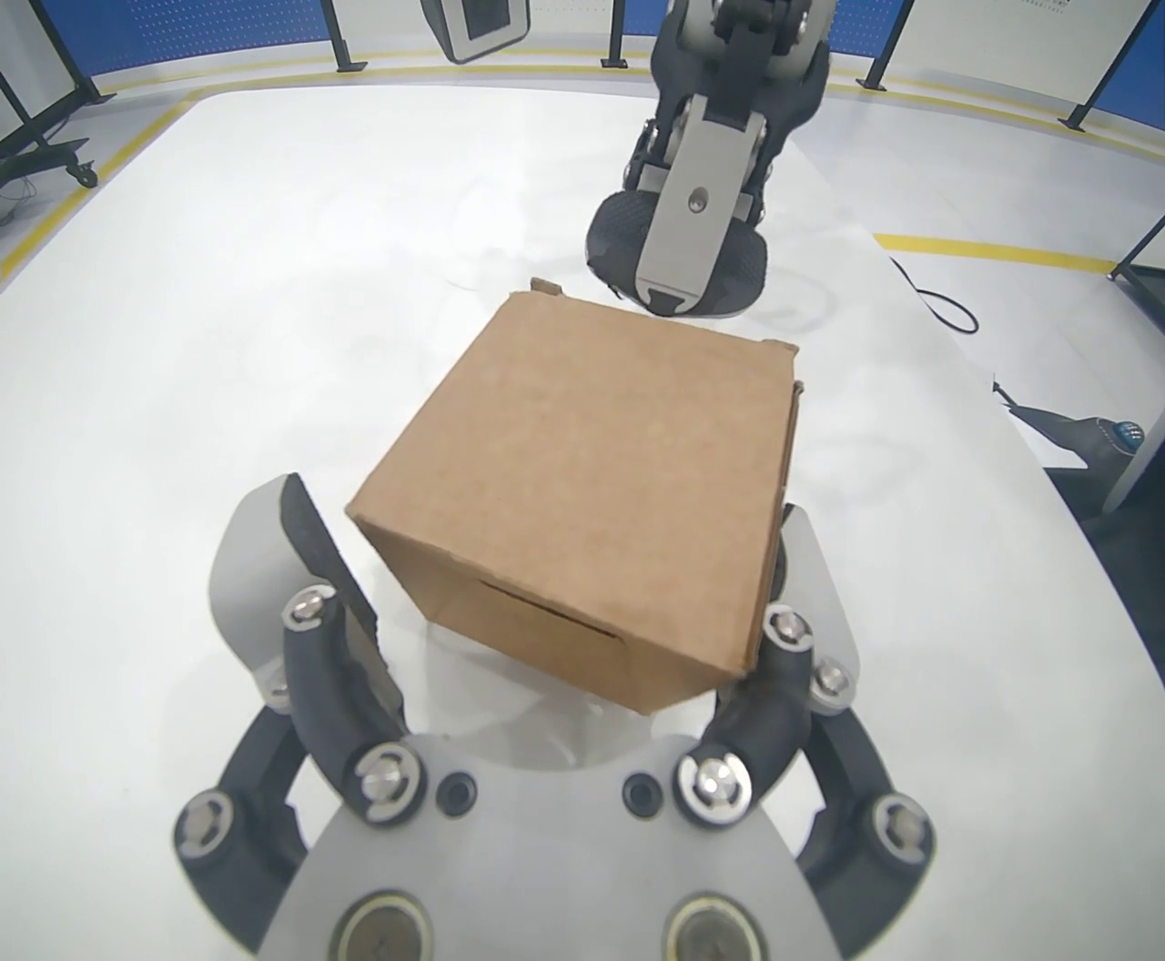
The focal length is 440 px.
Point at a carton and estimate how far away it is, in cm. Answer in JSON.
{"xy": [592, 474], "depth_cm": 9.4}
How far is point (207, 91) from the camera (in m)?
2.111
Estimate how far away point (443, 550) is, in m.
0.084
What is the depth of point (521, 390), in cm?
10.9
